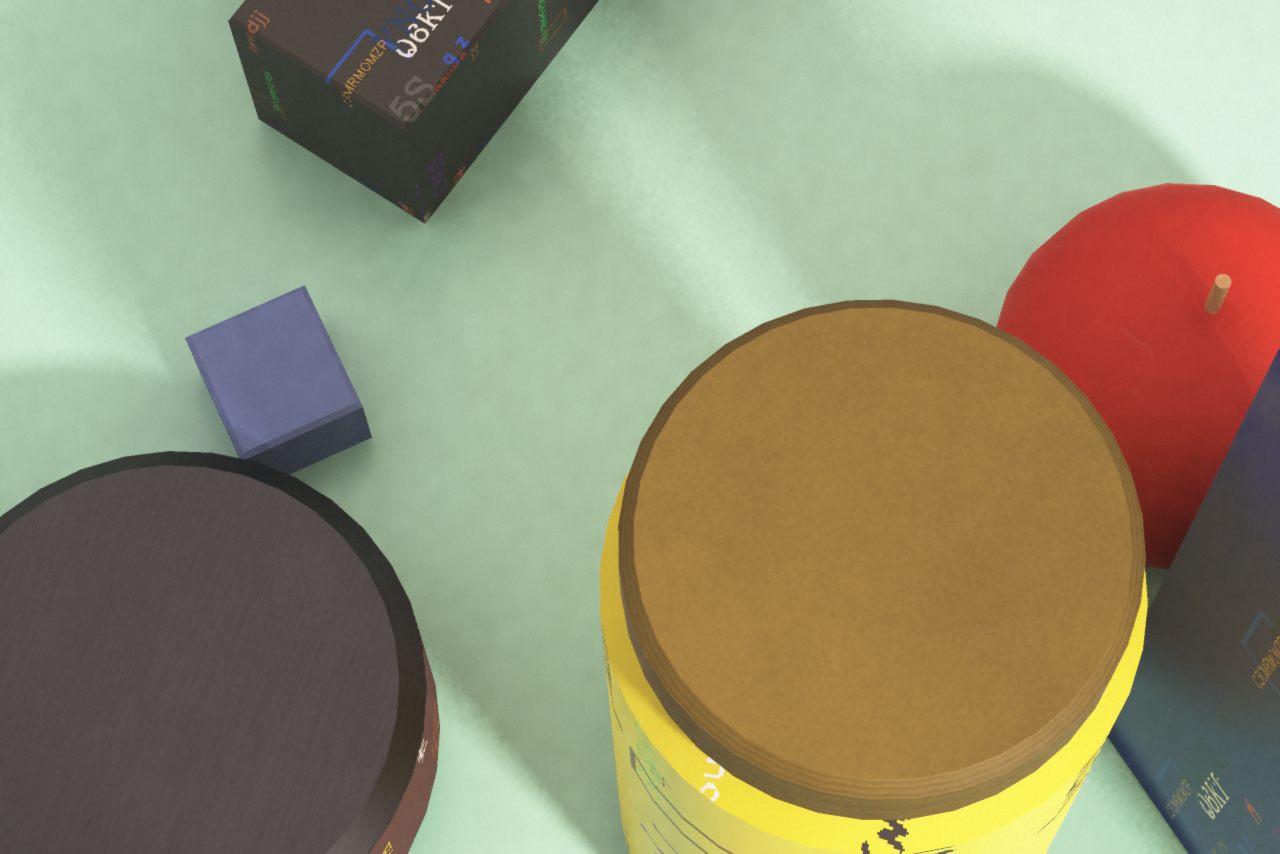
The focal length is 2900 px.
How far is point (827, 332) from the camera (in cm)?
36.9
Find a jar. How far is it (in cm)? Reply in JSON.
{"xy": [868, 593], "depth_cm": 35.6}
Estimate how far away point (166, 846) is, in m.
0.457
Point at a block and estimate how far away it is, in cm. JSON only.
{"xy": [280, 384], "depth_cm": 50.3}
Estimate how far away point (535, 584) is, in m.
0.508
